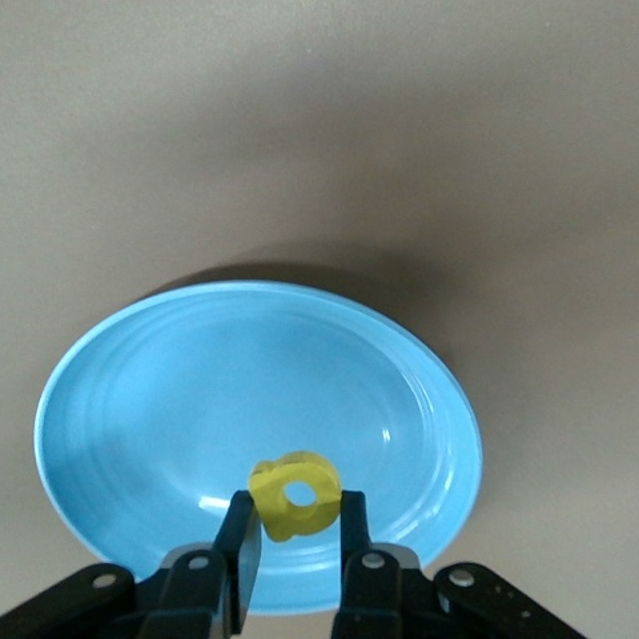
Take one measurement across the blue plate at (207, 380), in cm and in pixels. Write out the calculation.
Actual span: about 18.4 cm
Edge pixels: (34, 437), (472, 415)
Apparent span = sqrt((472 - 34)^2 + (437 - 415)^2) = 439 px
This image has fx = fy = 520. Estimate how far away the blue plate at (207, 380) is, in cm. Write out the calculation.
Depth = focal length * actual span / apparent span = 520 * 18.4 / 439 = 21.8 cm
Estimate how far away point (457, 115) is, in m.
0.184
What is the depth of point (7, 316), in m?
0.220
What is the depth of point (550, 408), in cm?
24.7
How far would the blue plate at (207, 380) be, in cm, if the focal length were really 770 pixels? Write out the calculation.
Depth = focal length * actual span / apparent span = 770 * 18.4 / 439 = 32.3 cm
